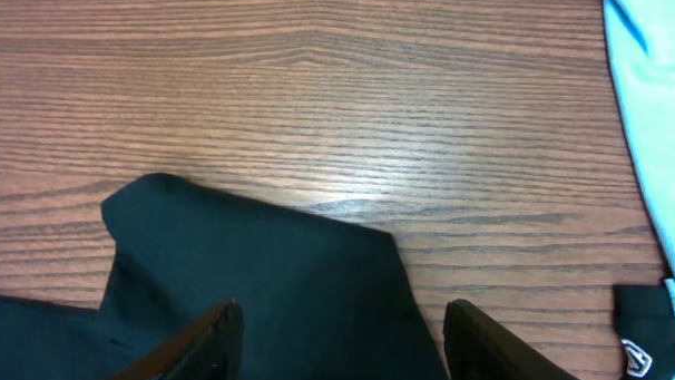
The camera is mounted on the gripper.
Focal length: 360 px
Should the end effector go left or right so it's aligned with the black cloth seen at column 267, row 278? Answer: Left.
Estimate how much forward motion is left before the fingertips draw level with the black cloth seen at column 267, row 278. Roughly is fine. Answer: Around 9cm.
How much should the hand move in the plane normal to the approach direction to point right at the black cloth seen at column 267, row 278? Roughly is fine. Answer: 4cm left / 6cm down.
